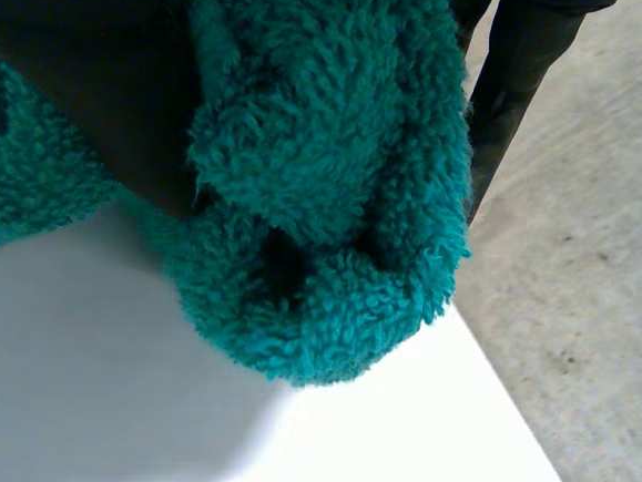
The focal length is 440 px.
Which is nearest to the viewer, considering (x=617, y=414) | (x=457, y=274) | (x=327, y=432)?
(x=327, y=432)

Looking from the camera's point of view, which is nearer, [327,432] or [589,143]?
[327,432]

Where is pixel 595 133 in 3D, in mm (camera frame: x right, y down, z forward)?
(320, -125, 509)

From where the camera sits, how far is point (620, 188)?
0.487 m

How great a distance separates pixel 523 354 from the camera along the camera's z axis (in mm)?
507

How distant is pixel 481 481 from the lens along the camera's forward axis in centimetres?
27.4

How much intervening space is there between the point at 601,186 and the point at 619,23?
0.202 m

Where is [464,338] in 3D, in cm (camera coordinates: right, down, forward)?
(15.5, 10.6, 47.9)

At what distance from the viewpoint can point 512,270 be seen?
0.530 m

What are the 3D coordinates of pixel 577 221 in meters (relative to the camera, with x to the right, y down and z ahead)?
(0.293, -0.023, 0.503)

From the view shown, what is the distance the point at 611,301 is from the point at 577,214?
10.2cm

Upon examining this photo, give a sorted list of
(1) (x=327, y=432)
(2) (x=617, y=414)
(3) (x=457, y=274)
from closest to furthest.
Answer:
(1) (x=327, y=432), (2) (x=617, y=414), (3) (x=457, y=274)

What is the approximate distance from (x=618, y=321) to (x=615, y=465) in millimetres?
142

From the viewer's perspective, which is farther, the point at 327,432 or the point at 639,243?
the point at 639,243

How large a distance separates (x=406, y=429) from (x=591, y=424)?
34.5 centimetres

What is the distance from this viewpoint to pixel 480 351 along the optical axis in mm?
515

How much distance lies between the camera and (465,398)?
1.150 feet

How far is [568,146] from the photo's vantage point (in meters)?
0.522

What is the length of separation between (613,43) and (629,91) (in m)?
0.066

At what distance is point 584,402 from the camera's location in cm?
46.9

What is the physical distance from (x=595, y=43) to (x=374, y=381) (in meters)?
0.528

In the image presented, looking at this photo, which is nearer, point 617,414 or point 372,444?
point 372,444

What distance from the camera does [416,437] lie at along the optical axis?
233mm
